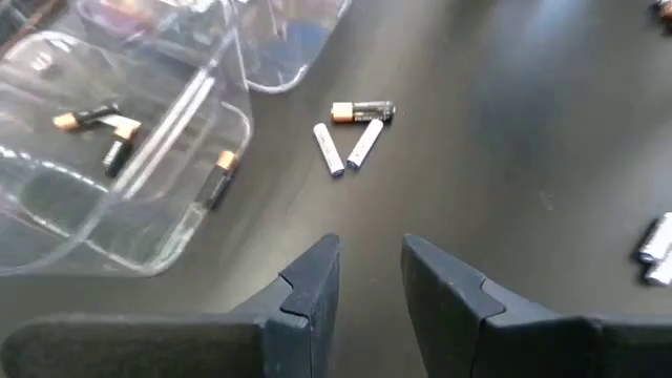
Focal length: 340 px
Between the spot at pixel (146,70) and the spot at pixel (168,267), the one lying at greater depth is the spot at pixel (146,70).
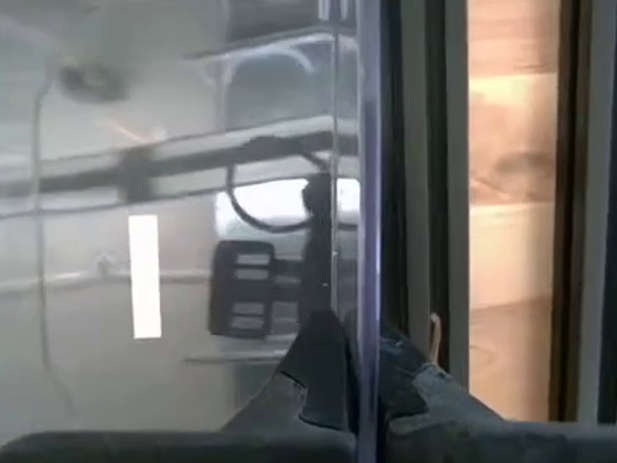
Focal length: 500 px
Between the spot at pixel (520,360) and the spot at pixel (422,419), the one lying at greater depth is the spot at pixel (520,360).
